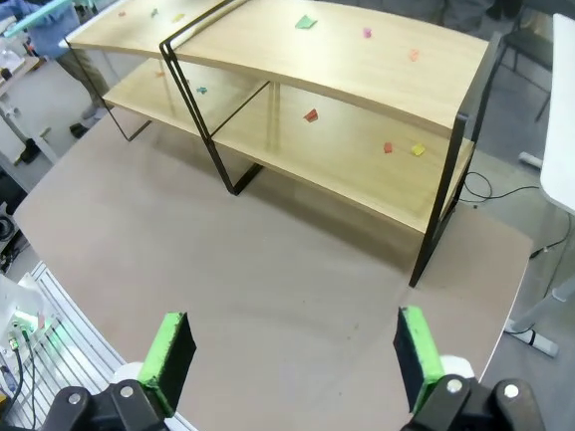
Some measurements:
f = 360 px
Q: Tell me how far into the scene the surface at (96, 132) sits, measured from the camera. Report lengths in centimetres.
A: 98.5 cm
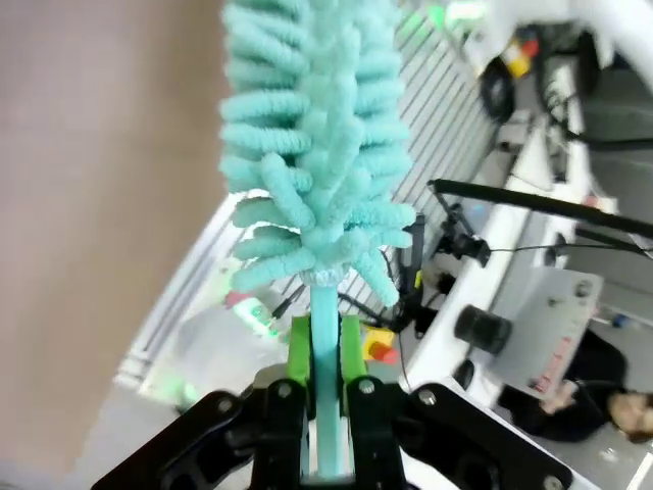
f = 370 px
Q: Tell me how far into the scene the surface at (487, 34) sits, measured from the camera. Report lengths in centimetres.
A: 61.7 cm
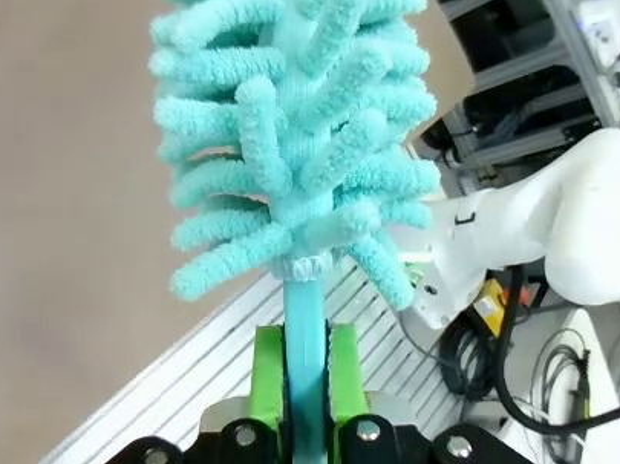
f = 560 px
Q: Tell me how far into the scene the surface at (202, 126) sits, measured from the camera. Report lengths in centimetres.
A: 10.1 cm
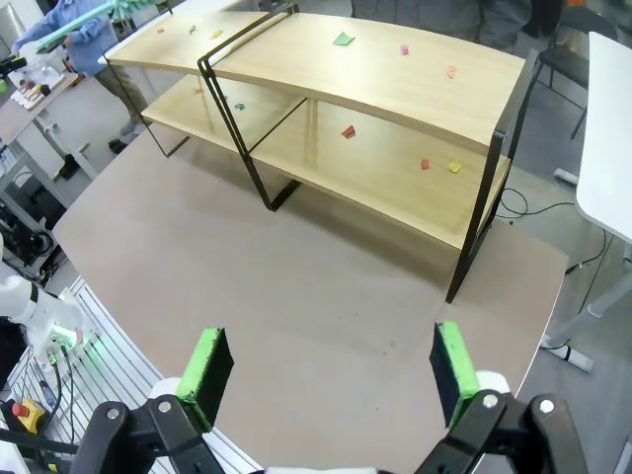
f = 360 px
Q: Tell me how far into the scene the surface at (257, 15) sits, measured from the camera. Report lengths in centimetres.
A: 54.7 cm
